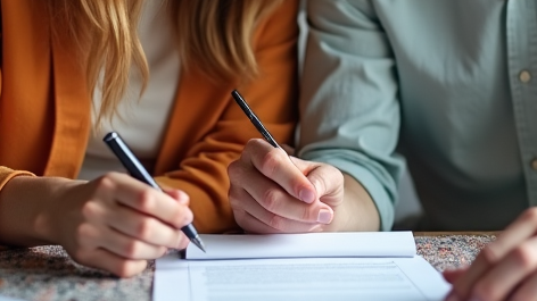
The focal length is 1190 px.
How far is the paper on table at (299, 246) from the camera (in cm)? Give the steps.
Opposite edges: (186, 248), (415, 243)
Actual span ≈ 22.0 cm
Span in the image = √((415 − 186)² + (248 − 243)²) = 229 px
Distance = focal length × actual span ÷ span in the image = 1190 × 22.0 ÷ 229 = 114.3 cm
